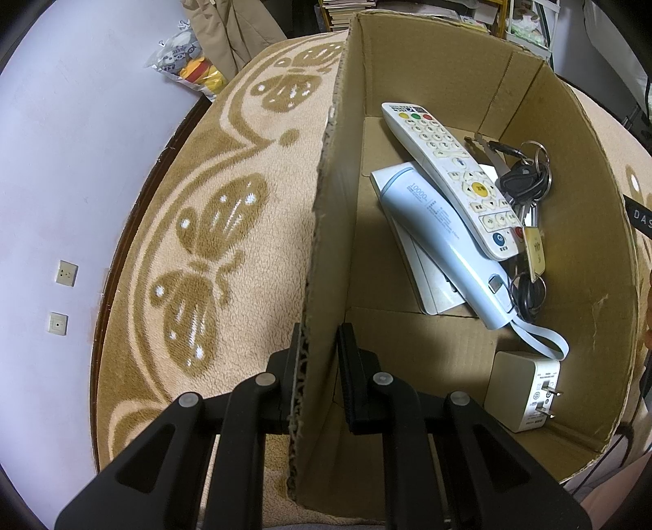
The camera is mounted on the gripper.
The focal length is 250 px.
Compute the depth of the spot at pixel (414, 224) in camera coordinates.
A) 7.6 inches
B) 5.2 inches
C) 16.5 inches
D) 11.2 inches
B)
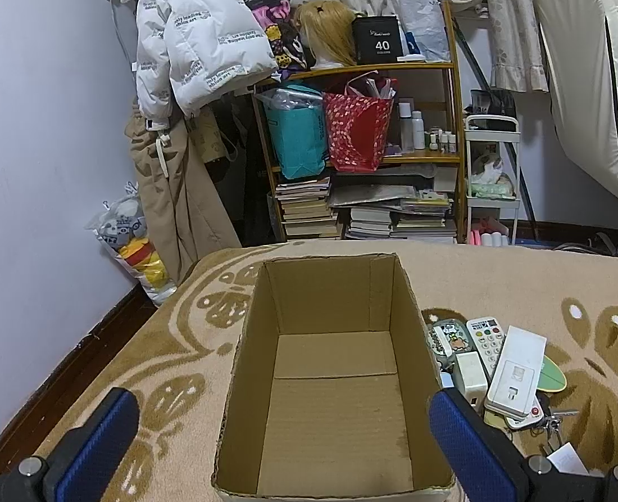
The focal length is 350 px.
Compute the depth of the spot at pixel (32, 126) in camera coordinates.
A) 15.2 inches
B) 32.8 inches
B)
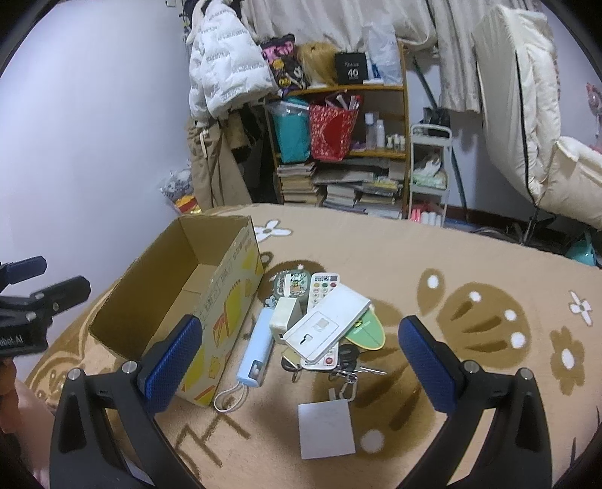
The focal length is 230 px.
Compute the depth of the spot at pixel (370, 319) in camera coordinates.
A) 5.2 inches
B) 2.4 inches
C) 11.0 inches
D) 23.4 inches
C)
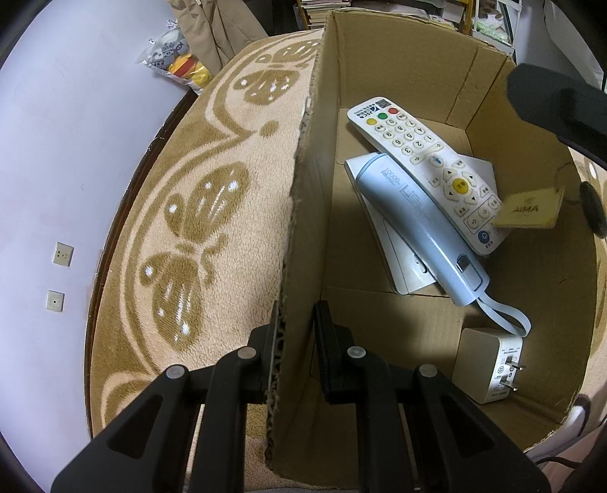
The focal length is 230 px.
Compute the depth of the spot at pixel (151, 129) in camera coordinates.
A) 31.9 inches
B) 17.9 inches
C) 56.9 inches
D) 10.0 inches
A)
